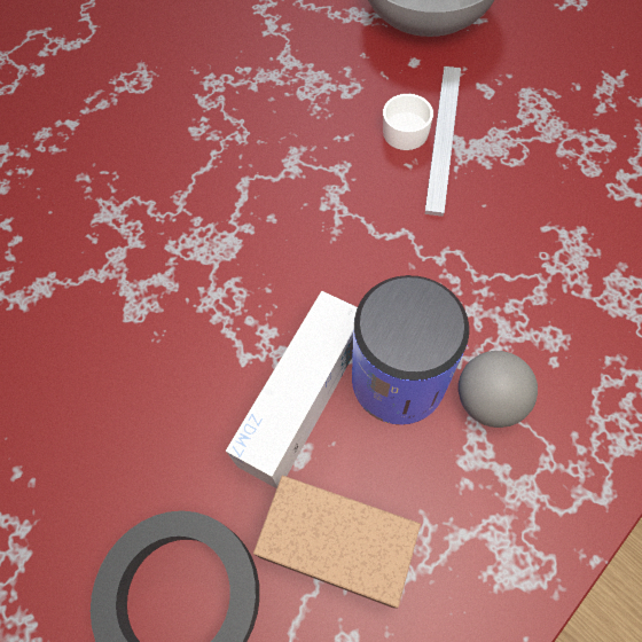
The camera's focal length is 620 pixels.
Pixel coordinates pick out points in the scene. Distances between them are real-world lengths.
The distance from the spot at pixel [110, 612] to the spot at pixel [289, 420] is 0.171 m.
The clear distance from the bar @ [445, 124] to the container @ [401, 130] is 0.006 m.
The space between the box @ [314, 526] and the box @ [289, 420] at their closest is 0.004 m.
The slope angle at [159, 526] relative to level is 0°.
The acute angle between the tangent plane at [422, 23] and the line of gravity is 11°.
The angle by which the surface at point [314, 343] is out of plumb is 90°.
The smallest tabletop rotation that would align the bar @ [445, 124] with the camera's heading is 14°.
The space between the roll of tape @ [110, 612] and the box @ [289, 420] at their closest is 0.040 m.
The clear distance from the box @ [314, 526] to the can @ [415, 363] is 0.069 m.
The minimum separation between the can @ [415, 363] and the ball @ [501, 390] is 0.007 m.
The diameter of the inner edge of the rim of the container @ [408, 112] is 0.042 m.
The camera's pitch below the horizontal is 65°.
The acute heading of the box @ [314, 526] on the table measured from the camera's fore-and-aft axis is 67°.
